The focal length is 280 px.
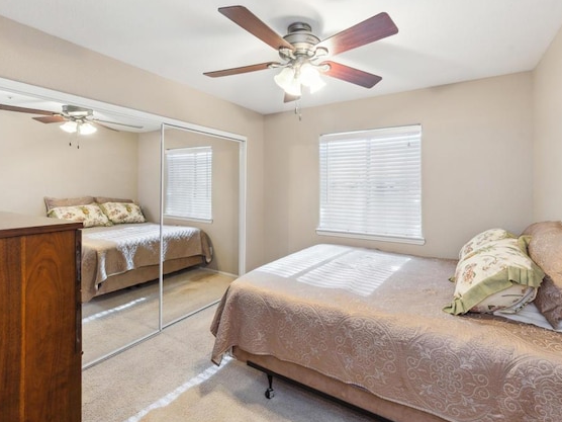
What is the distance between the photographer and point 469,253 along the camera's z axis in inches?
77.4

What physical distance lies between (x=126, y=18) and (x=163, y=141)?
1107 mm

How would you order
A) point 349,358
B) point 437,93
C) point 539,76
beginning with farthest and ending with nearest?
1. point 437,93
2. point 539,76
3. point 349,358

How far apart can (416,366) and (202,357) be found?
1.69 m

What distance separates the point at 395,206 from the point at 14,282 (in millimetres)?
3093

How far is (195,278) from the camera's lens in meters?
3.49

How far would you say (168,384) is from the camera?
2020mm

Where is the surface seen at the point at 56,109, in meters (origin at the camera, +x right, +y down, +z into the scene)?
(-1.62, -0.73, 2.07)

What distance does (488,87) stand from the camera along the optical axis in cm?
262

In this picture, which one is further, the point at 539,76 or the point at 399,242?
the point at 399,242

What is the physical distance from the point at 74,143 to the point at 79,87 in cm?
42

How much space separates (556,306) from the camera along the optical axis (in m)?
1.32

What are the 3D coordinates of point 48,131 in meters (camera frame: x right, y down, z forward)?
(-1.69, -0.58, 2.08)

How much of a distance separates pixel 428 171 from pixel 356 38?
1892 millimetres

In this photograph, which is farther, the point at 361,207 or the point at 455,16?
the point at 361,207

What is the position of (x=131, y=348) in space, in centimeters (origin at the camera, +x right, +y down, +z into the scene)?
(-130, 120, 249)

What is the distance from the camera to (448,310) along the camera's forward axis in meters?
1.54

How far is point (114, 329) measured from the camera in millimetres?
2653

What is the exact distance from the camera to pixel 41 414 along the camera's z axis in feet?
3.69

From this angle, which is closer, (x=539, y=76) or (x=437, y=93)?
(x=539, y=76)

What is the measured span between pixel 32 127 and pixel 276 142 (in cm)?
260

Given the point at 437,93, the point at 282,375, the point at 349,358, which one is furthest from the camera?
the point at 437,93

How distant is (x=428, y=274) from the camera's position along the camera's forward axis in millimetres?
2254
